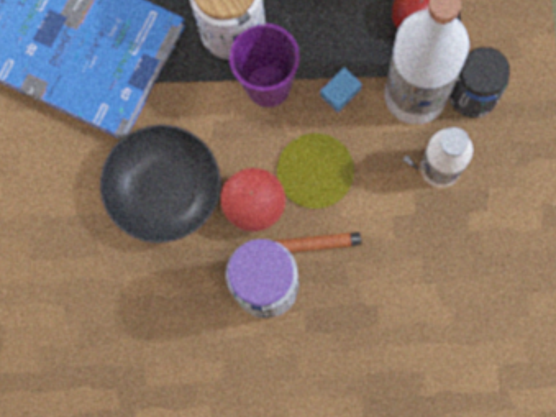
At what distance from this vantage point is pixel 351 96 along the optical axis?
131.0 centimetres

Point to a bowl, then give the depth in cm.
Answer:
(159,183), 130.7 cm

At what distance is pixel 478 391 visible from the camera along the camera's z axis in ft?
4.111

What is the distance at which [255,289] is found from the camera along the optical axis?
3.759 ft

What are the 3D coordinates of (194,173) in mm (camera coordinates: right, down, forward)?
(-101, -43, 1307)

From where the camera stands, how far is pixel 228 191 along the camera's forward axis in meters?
1.245

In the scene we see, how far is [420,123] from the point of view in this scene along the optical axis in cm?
131.5

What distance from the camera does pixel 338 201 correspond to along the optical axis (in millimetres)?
1296

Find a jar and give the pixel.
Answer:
(225, 2)

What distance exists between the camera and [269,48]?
4.198 feet

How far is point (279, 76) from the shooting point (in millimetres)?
1327
